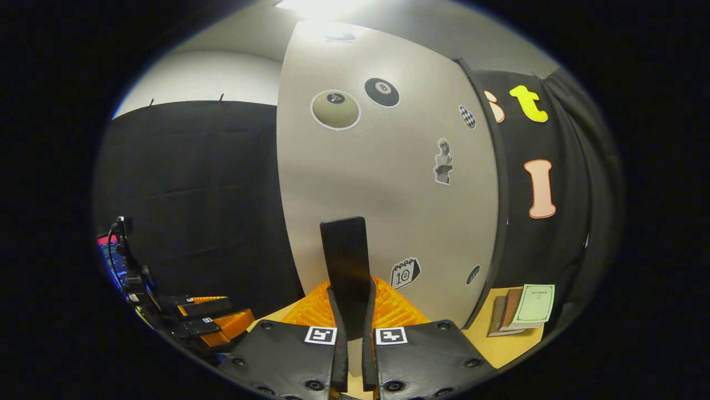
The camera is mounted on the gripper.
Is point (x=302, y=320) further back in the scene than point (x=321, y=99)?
no
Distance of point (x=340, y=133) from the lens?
149 mm
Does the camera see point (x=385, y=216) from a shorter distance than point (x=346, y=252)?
no
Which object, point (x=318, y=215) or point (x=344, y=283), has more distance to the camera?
point (x=318, y=215)
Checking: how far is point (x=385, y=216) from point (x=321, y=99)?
145 mm
